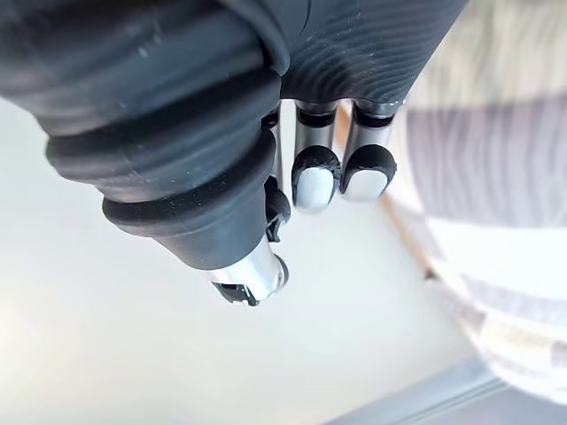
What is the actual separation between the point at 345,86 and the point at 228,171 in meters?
0.055

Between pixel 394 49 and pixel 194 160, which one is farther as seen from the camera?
pixel 394 49

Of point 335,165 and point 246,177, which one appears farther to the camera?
point 335,165

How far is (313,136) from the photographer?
0.123 metres

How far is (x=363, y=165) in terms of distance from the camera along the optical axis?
0.354 feet

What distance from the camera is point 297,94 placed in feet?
0.303

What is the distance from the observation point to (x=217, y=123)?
0.164 feet

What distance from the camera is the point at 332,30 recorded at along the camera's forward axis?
0.065 metres

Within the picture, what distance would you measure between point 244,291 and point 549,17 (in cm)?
26.5

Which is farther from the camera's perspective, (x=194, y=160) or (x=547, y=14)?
(x=547, y=14)

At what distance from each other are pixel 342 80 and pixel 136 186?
0.225 ft

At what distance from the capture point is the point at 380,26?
65 millimetres

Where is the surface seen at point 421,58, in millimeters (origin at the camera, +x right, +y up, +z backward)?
(43, 49, -78)

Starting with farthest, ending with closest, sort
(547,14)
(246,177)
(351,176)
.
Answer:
(547,14)
(351,176)
(246,177)

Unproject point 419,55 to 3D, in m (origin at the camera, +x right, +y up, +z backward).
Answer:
(0.041, 0.048, -0.076)

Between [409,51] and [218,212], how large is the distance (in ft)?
0.227

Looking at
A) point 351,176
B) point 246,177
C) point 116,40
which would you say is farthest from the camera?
point 351,176

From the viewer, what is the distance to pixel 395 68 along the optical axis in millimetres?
79

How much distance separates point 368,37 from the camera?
0.068 metres

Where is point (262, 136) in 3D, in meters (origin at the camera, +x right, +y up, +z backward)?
(-0.003, 0.021, -0.065)

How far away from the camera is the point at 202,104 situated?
4.8cm
